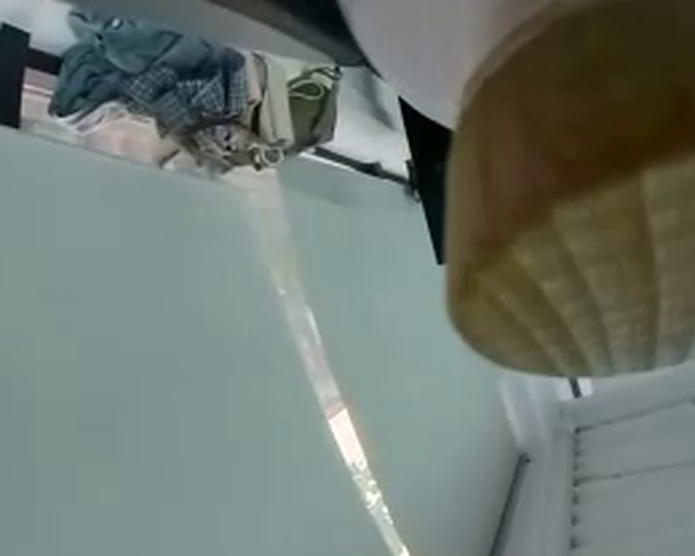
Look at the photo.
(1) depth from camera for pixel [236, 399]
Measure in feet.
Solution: About 3.6 feet.
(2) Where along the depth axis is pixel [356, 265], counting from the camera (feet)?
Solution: About 5.8 feet.
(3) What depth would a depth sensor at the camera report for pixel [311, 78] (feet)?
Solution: About 4.2 feet.
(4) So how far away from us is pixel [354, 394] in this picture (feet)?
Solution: About 4.9 feet.
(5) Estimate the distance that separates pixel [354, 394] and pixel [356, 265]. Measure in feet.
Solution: About 1.7 feet.
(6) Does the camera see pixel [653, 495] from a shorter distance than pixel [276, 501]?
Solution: No.
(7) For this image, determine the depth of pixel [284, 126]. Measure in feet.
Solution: About 3.8 feet.
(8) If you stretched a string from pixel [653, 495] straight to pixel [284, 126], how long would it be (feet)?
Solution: About 9.6 feet.
